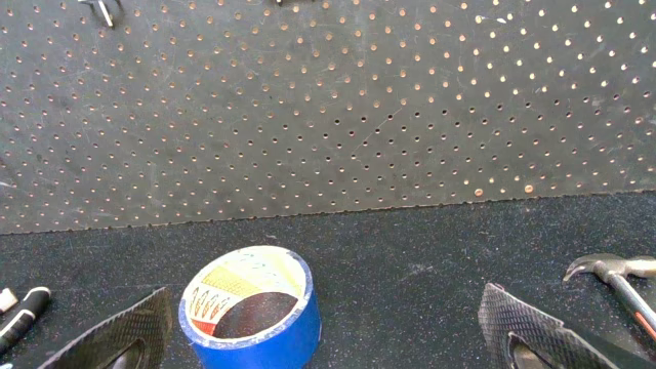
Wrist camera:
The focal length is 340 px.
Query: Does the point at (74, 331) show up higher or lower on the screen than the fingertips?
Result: lower
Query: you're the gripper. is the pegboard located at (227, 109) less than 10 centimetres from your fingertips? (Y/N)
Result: N
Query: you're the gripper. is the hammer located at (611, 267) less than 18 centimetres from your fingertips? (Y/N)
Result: N
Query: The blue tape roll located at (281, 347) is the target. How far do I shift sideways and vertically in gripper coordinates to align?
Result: left 2.9 centimetres; down 11.3 centimetres
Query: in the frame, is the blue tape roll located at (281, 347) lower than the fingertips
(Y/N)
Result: Y
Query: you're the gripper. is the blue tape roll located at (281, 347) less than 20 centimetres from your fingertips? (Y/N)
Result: Y
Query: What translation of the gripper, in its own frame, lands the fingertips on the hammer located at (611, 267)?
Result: right 21.5 centimetres; down 10.0 centimetres; forward 12.6 centimetres
